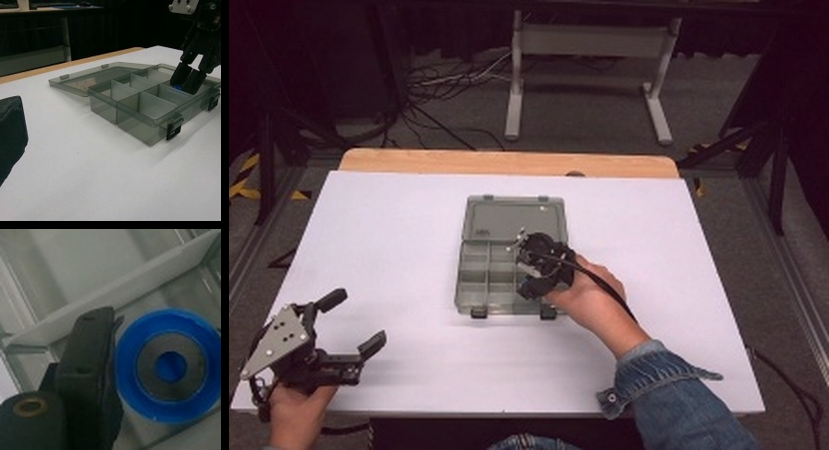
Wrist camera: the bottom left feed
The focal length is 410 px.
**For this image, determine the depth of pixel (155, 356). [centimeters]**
9.2 cm

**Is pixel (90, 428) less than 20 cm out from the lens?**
yes

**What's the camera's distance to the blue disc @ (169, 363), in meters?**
0.094 m

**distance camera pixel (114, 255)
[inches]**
5.6 in

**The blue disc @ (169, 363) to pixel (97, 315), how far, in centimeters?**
2.0 cm

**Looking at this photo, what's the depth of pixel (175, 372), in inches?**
3.7 in

